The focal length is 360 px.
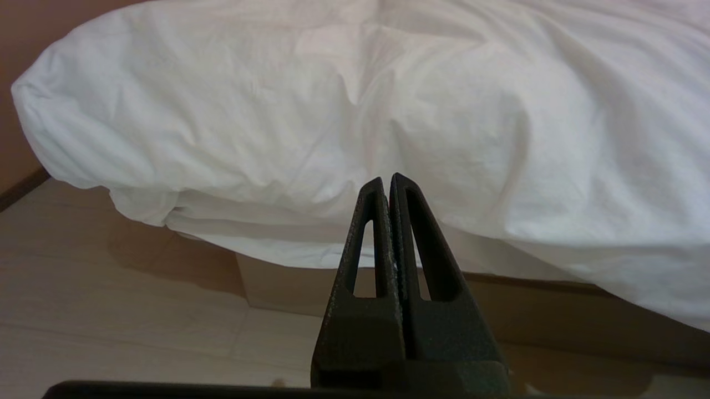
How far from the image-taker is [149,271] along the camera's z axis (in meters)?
0.921

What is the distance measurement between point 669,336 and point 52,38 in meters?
1.913

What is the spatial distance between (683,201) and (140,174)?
59.6 cm

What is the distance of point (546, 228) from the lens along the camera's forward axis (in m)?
0.387

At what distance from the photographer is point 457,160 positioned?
16.14 inches

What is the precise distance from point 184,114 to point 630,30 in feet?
2.023

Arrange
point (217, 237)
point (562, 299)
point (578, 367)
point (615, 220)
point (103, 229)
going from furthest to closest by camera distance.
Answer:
point (103, 229), point (578, 367), point (562, 299), point (217, 237), point (615, 220)

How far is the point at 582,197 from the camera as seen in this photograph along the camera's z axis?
389mm

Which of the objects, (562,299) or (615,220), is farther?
(562,299)

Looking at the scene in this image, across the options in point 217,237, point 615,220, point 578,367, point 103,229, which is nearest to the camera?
point 615,220

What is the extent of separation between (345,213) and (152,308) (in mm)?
642

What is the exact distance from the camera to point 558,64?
1.473ft

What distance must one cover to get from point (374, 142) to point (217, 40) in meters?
0.236

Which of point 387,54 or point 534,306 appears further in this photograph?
point 534,306

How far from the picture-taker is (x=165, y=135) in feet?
1.407

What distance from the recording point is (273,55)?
1.423 feet

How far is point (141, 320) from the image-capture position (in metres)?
0.822

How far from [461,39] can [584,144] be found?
0.196 m

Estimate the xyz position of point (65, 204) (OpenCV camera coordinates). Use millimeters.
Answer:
(-901, 4, 1092)

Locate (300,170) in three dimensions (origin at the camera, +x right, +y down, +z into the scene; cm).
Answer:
(-6.9, -4.0, 43.8)

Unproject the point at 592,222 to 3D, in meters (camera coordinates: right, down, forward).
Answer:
(0.247, 0.021, 0.376)

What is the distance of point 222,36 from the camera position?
0.451 meters
